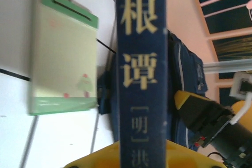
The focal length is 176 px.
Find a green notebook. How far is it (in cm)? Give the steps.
Location: (64, 52)
Opposite edges: (30, 51), (96, 52)
Span in pixels = sqrt((96 - 30)**2 + (52 - 51)**2) = 66 px
Real span ~ 8.9 cm
Distance = focal length * real span / span in pixels = 176 * 8.9 / 66 = 23.7 cm
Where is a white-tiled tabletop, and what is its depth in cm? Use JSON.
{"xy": [53, 140], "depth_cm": 21.8}
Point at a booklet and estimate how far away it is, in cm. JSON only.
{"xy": [141, 65], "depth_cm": 5.0}
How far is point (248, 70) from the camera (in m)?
0.813
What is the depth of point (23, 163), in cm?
18.8
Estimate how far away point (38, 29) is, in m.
0.198
